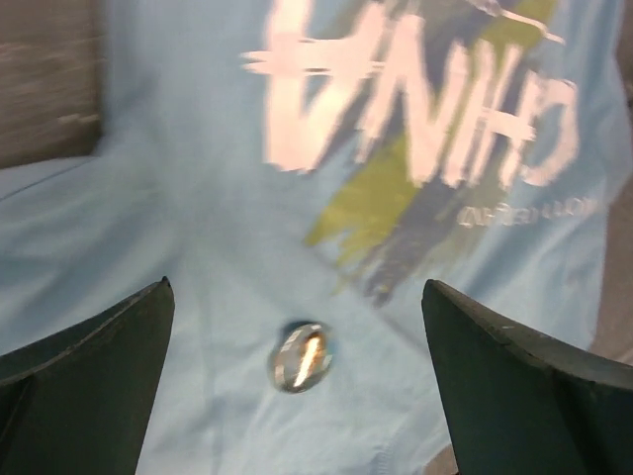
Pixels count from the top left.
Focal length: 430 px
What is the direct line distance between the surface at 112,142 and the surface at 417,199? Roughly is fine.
19 centimeters.

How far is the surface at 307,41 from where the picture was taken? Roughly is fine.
23 centimeters.

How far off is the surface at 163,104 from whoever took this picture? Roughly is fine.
19 centimeters.

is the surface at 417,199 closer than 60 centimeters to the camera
Yes.

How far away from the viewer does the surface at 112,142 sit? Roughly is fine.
18 centimeters.

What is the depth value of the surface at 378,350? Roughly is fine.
28 centimeters.

